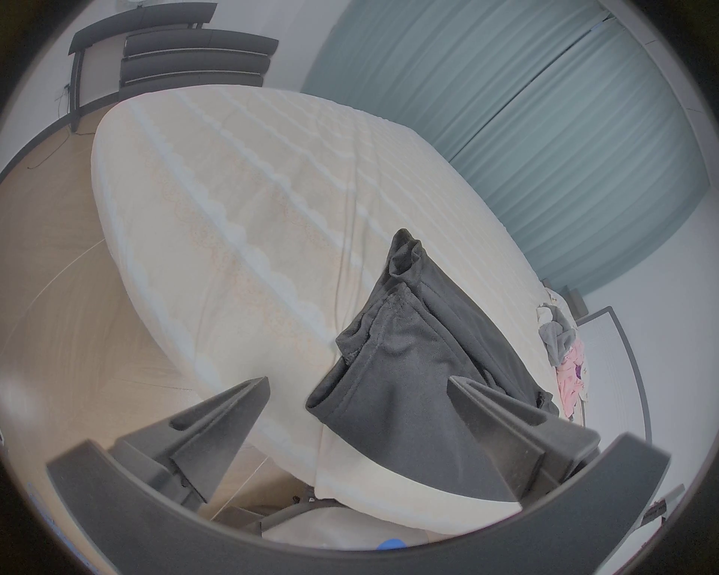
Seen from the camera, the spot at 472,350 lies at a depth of 19.1 cm.
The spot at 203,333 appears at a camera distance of 9.5 cm.
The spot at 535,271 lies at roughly 133.2 cm from the camera.
